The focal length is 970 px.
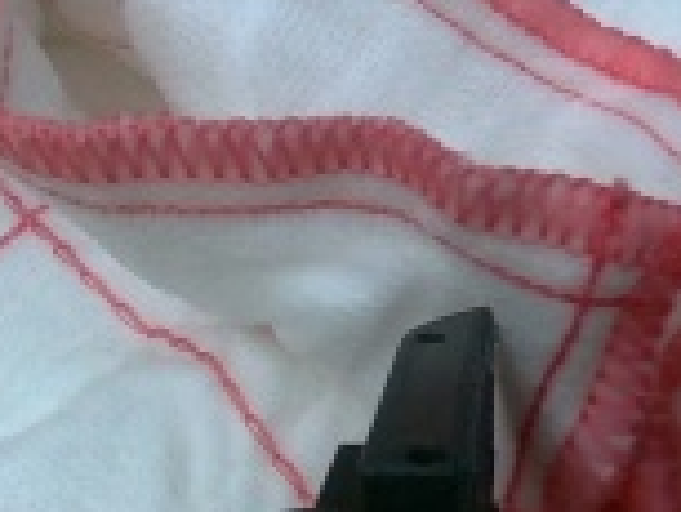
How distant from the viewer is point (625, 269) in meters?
0.090

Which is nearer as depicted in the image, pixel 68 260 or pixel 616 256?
pixel 616 256

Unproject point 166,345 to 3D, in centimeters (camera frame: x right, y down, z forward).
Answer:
(-2.2, 1.2, 13.0)

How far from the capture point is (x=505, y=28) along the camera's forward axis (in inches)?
4.78

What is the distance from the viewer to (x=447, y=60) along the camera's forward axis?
122mm

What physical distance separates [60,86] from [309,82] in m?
0.059

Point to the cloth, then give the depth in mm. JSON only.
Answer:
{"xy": [460, 20], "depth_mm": 124}

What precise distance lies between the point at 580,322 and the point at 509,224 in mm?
12

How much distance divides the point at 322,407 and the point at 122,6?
7.1 centimetres

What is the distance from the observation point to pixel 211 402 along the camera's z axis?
12.1 cm

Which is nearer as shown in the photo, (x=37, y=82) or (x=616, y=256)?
(x=616, y=256)

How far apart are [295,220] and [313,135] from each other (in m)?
0.011

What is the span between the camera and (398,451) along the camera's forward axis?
0.073 m

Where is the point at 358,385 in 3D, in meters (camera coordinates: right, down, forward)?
(0.002, 0.015, 0.115)

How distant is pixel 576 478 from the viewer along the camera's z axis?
96 mm

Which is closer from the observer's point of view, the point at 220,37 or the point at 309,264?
the point at 309,264

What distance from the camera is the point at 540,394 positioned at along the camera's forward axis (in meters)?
0.097

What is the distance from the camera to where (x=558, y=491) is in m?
0.097
